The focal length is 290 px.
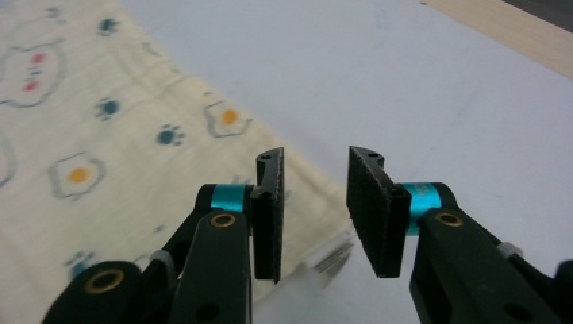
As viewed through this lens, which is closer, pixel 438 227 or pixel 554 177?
pixel 438 227

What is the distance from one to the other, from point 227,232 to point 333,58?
167 millimetres

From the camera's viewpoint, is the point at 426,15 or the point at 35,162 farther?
the point at 426,15

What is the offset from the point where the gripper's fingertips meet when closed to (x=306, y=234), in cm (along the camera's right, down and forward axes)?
(0.2, 2.9, 4.0)

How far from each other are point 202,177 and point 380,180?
112mm

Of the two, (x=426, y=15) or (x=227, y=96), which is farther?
(x=426, y=15)

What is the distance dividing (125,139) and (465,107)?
211 mm

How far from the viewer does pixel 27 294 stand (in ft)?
0.470

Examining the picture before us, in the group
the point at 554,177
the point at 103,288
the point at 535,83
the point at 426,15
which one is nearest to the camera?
the point at 103,288

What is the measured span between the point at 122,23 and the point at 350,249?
22.8cm

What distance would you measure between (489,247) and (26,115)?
0.817 feet

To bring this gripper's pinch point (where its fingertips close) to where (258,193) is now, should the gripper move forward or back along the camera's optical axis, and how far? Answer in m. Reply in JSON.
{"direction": "back", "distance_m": 0.034}

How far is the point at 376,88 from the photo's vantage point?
19.0cm

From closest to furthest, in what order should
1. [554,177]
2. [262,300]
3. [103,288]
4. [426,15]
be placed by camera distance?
[103,288] → [262,300] → [554,177] → [426,15]

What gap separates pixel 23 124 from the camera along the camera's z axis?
18.4 centimetres

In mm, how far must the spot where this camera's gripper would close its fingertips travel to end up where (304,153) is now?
61

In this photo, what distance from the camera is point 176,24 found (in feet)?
0.713

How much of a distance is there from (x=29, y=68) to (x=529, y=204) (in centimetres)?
32.5

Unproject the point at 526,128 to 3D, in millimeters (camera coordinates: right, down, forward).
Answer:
(144, -20, 174)

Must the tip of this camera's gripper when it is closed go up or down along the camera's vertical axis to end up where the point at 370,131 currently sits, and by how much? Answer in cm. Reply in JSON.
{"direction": "up", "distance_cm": 2.7}

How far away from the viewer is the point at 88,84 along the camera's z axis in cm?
19.6

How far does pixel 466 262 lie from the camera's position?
0.187ft

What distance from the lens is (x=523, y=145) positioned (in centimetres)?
17.0

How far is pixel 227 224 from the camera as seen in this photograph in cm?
6.9

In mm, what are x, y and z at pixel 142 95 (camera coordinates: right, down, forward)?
(-93, -44, 191)

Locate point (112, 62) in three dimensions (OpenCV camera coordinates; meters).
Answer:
(-0.120, -0.070, 0.203)

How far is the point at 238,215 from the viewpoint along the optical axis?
0.073 meters
